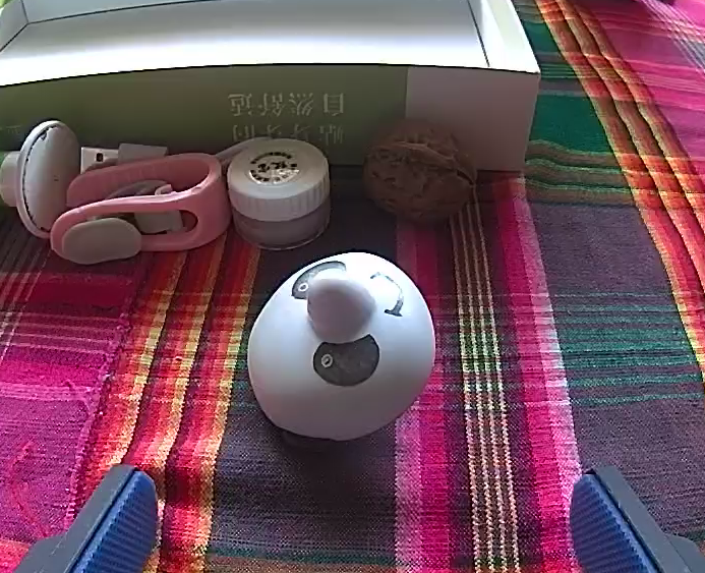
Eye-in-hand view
At what distance from the camera does the walnut near (419, 169) appear? Tell me briefly.
The depth of the walnut near (419, 169) is 16 cm.

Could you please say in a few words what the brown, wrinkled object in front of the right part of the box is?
A walnut

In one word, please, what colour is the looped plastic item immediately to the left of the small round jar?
Pink

Ranking the open green-and-white box near (251, 37) and the pink clip near (150, 217) by distance from the camera, which comes out farther? Use a full sentence.
Of the open green-and-white box near (251, 37) and the pink clip near (150, 217), the one sitting further away is the open green-and-white box.

depth from camera for the white egg-shaped panda toy near (340, 347)
Use a full sentence.
The camera is separated from the white egg-shaped panda toy near (340, 347) by 12 cm.

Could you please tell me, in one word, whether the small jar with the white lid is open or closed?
Closed

